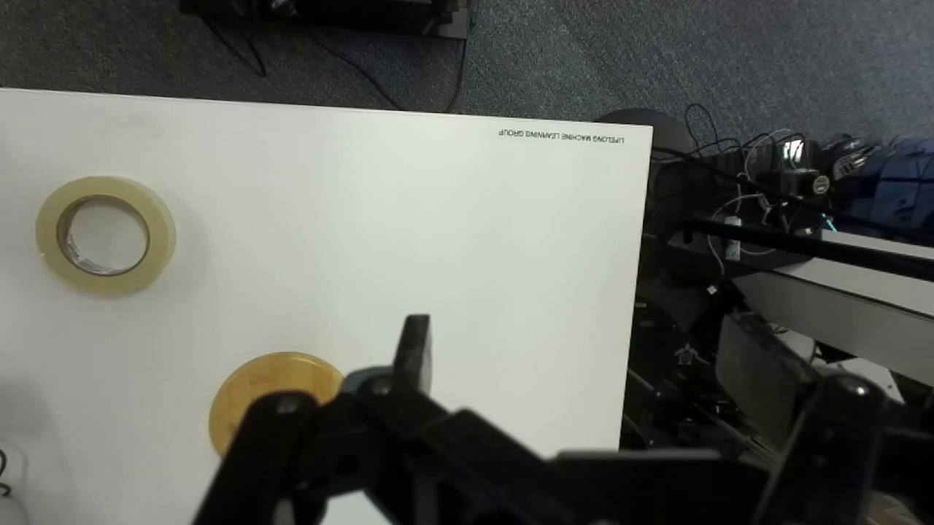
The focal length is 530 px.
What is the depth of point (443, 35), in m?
1.237
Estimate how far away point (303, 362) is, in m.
0.602
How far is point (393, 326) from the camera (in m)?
0.631
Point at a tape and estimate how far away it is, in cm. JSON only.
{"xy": [92, 278], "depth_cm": 52.8}
